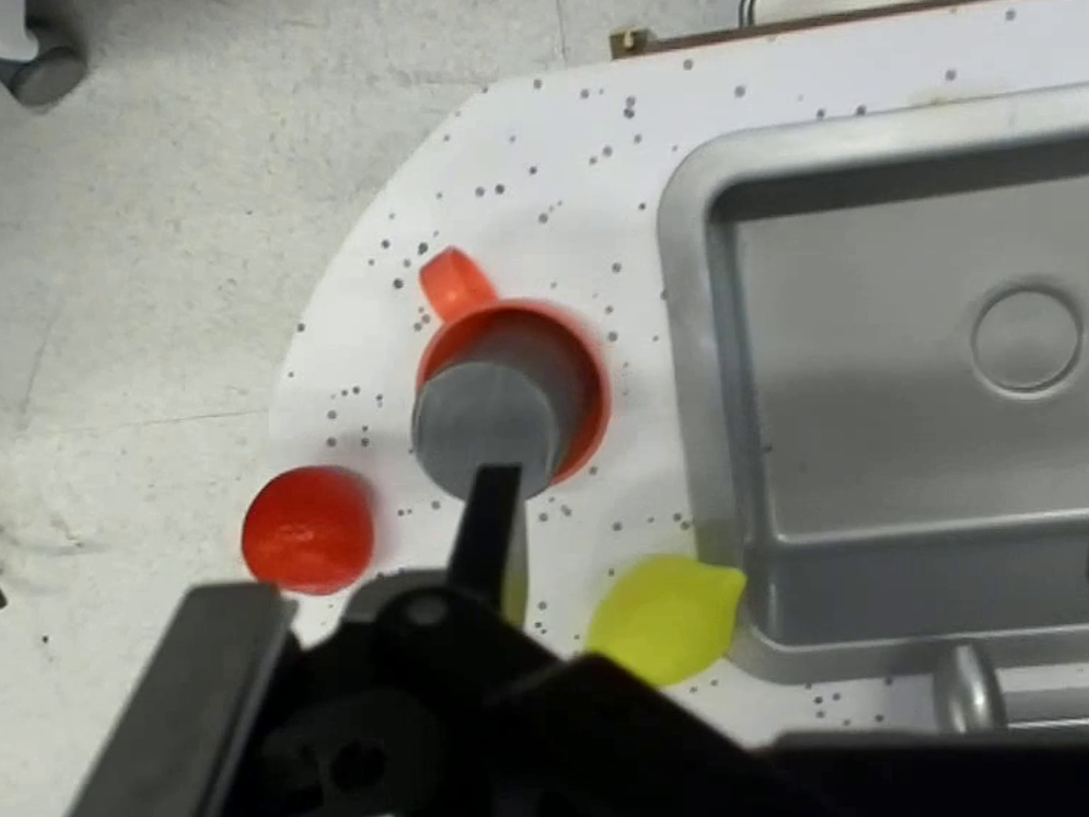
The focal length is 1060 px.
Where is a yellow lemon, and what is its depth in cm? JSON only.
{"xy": [666, 617], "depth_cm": 33.1}
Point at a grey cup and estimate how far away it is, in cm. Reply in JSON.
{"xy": [485, 417], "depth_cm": 28.4}
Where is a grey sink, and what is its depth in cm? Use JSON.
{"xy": [869, 440], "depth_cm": 41.5}
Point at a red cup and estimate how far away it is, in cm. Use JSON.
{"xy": [458, 279], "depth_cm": 33.0}
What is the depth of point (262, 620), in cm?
10.9
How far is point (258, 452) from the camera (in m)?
0.950
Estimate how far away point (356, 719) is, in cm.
11.1
